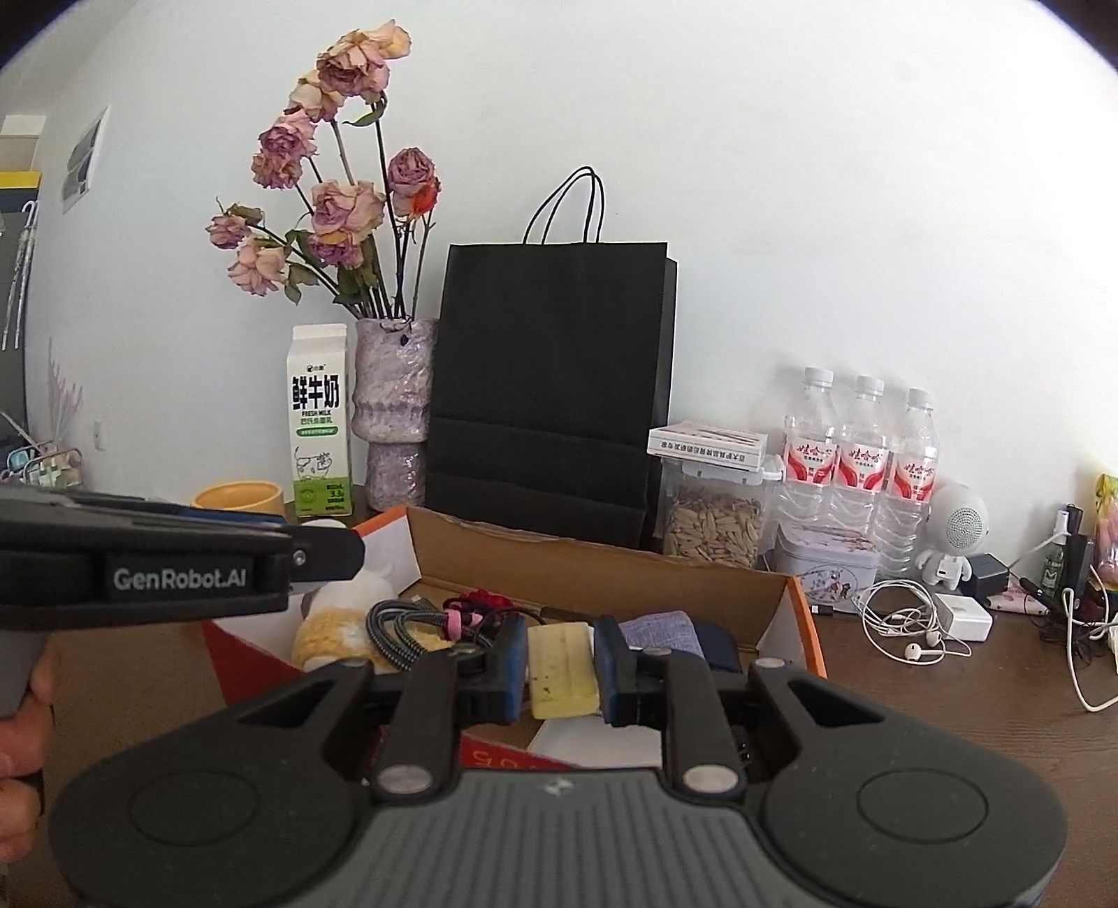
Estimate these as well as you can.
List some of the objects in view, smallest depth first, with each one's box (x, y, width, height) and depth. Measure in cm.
- white wired earphones: [854, 578, 118, 88], 41.4 cm
- open cardboard box: [203, 507, 622, 241], 44.9 cm
- white robot figurine: [916, 484, 73, 107], 45.2 cm
- yellow cup: [191, 481, 94, 36], 45.7 cm
- clear plastic food container: [661, 455, 122, 113], 49.1 cm
- clear plastic water bottle: [828, 375, 62, 161], 49.3 cm
- clear plastic water bottle: [872, 388, 67, 189], 49.6 cm
- clear plastic water bottle: [778, 367, 60, 156], 50.8 cm
- black paper bag: [427, 242, 249, 304], 51.7 cm
- milk carton: [287, 324, 65, 194], 55.8 cm
- purple flower vase: [351, 319, 87, 192], 57.2 cm

